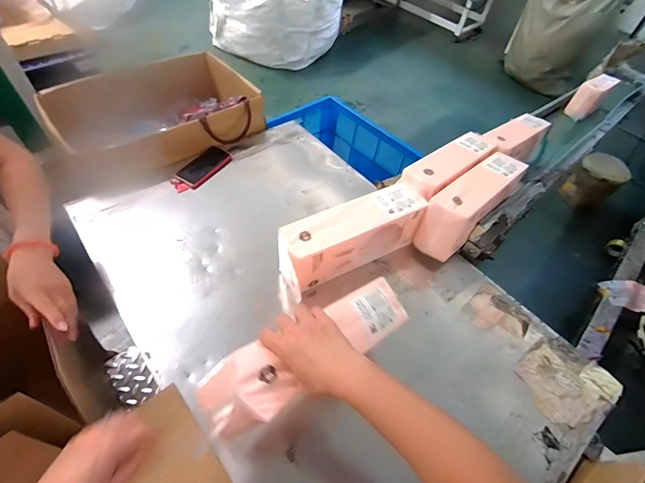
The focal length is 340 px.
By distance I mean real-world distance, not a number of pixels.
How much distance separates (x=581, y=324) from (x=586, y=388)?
106.1 cm

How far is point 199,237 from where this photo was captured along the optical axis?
32.91 inches

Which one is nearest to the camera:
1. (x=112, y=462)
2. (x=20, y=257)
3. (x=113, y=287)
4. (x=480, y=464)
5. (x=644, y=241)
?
(x=480, y=464)

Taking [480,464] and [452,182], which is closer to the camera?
[480,464]

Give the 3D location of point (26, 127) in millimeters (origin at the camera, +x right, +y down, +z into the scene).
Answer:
(-1224, -471, 1421)

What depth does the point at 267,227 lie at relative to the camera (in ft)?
2.852

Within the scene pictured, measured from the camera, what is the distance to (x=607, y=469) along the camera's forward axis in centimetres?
55.0

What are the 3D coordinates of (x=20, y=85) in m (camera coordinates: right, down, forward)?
(-1.208, -0.623, 1.377)

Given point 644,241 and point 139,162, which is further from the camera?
point 644,241

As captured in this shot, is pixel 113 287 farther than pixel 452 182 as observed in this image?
No

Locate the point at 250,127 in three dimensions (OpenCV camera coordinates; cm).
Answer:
(-23.0, -36.5, 110.1)

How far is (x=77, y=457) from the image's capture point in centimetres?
36.8

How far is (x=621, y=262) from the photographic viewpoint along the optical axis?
1719 mm

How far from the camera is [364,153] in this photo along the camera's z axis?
1.814m

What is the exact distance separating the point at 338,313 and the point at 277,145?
0.683m

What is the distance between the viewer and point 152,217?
849mm

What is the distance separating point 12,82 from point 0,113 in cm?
13.0

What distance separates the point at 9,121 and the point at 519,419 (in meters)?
1.946

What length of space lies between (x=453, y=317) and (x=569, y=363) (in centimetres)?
24.6

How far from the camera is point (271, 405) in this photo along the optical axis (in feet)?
1.378

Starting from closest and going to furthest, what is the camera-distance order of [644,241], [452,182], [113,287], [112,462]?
1. [112,462]
2. [113,287]
3. [452,182]
4. [644,241]

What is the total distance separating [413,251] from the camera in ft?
2.940

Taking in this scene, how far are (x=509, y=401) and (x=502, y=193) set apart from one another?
459mm
